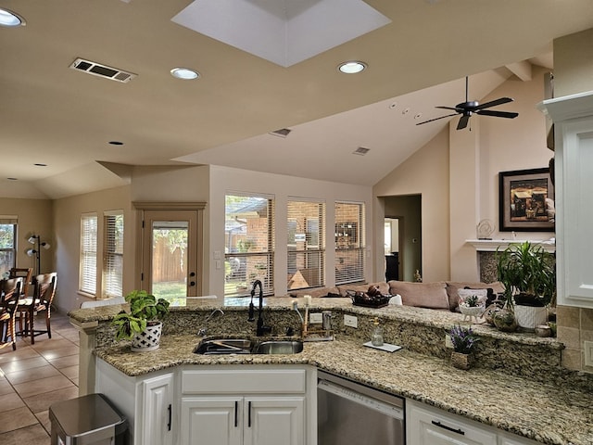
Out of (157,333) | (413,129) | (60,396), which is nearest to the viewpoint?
(157,333)

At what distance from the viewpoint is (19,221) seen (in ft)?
26.9

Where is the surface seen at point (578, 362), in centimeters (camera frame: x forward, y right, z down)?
(180, 134, 67)

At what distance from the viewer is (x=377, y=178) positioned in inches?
327

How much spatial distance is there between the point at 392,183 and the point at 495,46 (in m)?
6.44

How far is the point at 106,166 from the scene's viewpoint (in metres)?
5.32

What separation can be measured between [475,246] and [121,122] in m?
6.32

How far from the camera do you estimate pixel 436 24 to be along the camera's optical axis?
5.74 ft

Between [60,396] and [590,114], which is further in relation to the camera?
[60,396]

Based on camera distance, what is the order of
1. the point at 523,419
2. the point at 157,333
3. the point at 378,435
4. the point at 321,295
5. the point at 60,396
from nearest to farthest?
1. the point at 523,419
2. the point at 378,435
3. the point at 157,333
4. the point at 60,396
5. the point at 321,295

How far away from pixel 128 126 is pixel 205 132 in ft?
2.29

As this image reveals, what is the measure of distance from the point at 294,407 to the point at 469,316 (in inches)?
46.7

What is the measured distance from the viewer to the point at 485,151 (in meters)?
7.24

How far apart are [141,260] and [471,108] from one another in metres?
4.94

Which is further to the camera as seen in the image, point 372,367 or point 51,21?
point 372,367

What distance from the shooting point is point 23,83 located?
99.2 inches

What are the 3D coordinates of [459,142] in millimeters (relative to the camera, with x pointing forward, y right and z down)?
(7387, 3162, -1558)

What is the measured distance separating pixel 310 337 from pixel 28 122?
10.5 ft

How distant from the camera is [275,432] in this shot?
218 cm

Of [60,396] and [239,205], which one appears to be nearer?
[60,396]

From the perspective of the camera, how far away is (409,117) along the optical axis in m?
6.62

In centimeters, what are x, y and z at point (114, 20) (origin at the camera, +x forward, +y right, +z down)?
(173, -83, -92)

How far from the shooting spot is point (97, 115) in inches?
126
